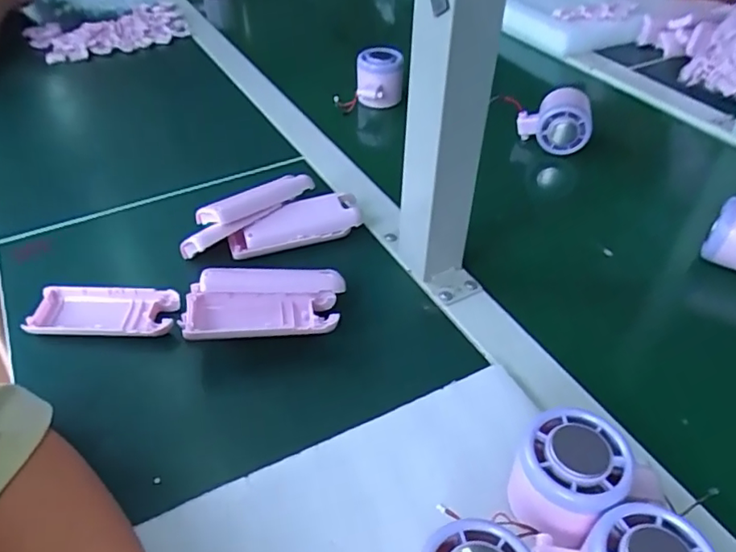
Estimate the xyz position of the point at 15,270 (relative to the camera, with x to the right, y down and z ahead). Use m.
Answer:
(-0.322, -0.005, 0.523)

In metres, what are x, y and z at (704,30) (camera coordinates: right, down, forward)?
(0.439, -0.322, 0.748)

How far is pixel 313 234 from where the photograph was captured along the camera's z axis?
49.7 cm

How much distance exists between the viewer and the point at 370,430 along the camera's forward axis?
360 millimetres

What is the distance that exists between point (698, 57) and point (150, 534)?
80.4 centimetres

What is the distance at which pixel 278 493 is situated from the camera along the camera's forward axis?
1.088 ft

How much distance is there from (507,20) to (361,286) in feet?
1.801

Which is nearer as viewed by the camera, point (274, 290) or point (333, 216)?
point (274, 290)

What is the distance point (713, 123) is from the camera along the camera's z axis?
0.671 metres

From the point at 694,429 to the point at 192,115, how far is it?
888 millimetres

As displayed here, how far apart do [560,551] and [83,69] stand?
1.020m

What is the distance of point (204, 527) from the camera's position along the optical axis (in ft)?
1.037

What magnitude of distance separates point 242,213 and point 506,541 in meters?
0.318

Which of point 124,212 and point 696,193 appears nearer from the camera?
point 124,212

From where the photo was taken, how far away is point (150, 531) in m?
0.313

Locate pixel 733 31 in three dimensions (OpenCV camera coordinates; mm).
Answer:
(428, -286, 671)

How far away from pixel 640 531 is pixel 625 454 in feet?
0.127

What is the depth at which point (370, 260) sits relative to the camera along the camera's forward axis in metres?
0.494

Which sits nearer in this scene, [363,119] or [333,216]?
[333,216]

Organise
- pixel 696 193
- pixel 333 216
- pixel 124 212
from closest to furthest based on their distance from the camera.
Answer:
pixel 333 216, pixel 124 212, pixel 696 193

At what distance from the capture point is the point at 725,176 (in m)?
0.662

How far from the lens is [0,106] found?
1.081 m

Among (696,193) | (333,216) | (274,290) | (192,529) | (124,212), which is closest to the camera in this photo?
(192,529)
